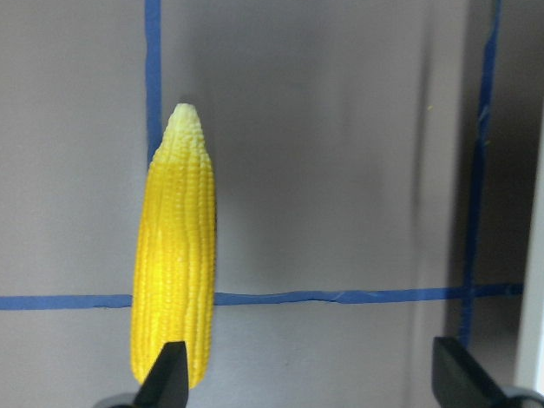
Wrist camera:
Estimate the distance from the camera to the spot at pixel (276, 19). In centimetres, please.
27.3 cm.
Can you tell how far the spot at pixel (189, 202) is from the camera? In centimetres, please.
24.9 cm.
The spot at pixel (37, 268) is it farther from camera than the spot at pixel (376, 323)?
Nope.
